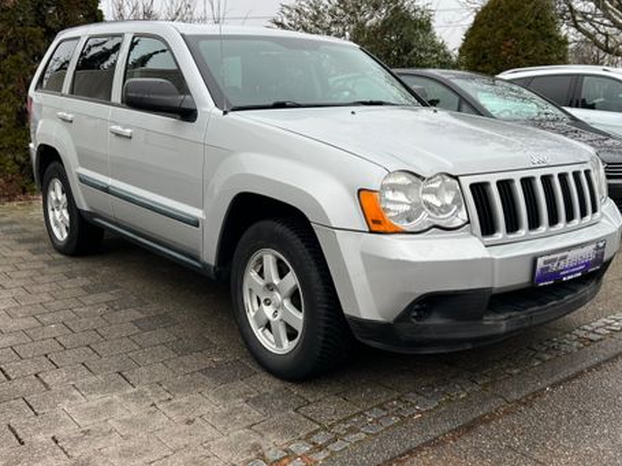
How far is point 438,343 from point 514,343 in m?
1.22

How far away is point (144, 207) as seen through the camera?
4.33 m

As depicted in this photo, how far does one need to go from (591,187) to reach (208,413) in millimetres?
2259

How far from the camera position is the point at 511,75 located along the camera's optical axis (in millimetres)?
9210

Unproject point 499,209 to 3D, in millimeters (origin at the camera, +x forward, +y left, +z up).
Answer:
(3016, -832, 102)

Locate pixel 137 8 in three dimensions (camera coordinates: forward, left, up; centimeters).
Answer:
(1158, 289, 373)

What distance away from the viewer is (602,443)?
289 cm

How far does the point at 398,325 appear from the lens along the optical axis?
9.46 ft

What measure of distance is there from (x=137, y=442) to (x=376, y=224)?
1.34 metres

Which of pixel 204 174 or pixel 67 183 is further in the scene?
pixel 67 183

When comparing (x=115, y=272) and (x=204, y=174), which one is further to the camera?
(x=115, y=272)

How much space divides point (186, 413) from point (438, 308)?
1.23 meters

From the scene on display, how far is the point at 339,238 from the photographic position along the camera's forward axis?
2.92 metres

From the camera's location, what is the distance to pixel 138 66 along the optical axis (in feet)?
14.8

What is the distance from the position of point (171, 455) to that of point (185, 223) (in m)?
1.50

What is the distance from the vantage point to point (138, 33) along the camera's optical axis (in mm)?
4603

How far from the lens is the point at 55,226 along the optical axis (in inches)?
239

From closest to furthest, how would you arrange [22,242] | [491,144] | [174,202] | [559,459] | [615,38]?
[559,459] → [491,144] → [174,202] → [22,242] → [615,38]

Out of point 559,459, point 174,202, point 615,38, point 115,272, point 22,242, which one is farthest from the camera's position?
point 615,38

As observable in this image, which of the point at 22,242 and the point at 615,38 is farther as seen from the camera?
the point at 615,38

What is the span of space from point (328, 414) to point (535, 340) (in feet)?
5.05

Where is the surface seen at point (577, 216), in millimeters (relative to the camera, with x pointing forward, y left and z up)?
(3425, -1339, 82)

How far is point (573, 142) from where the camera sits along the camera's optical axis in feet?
12.5
